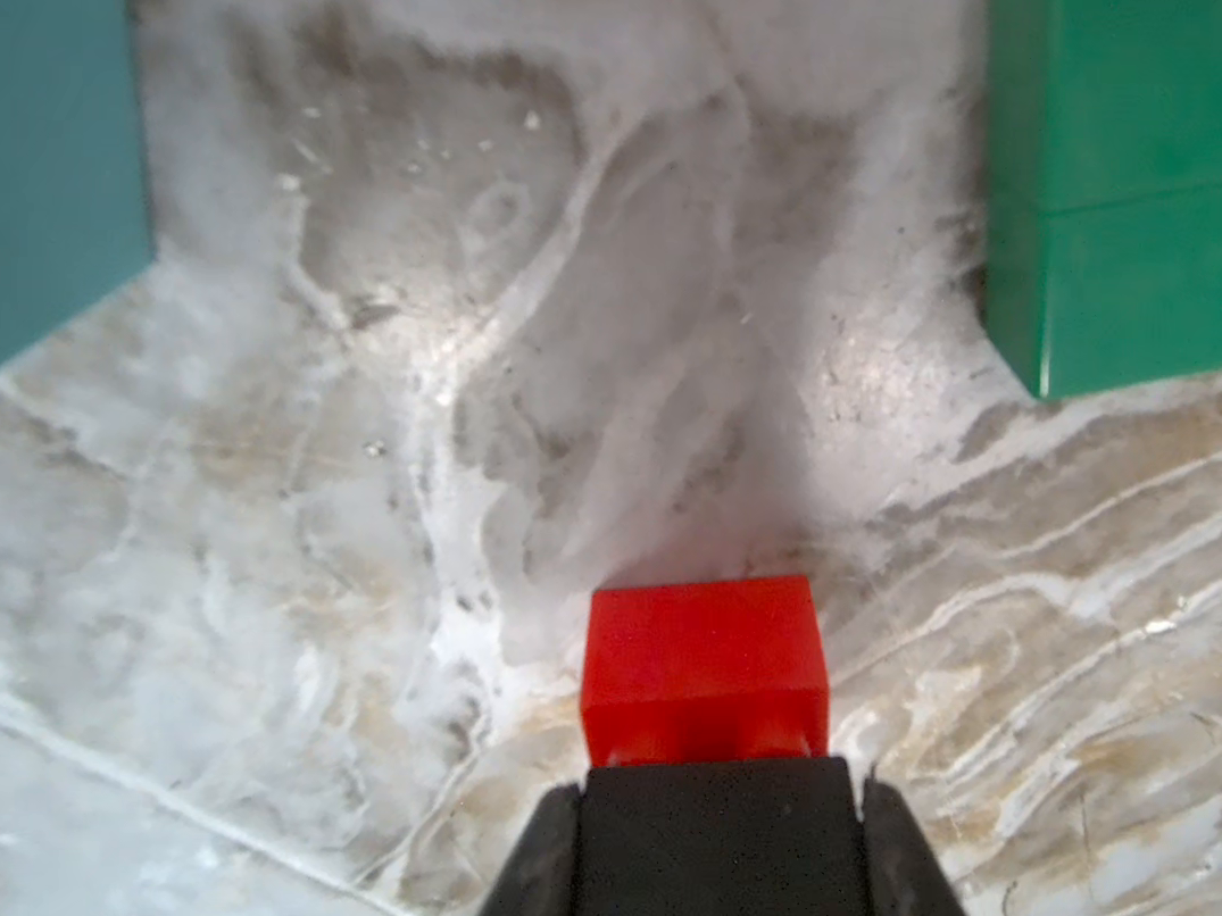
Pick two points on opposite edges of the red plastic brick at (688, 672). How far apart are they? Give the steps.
Physical span ≈ 3.2 cm
Edge pixels: (582, 678), (826, 665)
Span in the image = √((826 - 582)² + (678 - 665)²) = 244 px
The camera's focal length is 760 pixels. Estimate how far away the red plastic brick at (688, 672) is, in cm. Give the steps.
Distance = focal length × physical span / span in the image = 760 × 3.2 / 244 = 10.0 cm
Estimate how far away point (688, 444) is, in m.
0.100
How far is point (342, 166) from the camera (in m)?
0.081
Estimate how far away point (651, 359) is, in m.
0.094
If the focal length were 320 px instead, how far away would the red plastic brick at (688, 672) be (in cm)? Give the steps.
Distance = focal length × physical span / span in the image = 320 × 3.2 / 244 = 4.2 cm
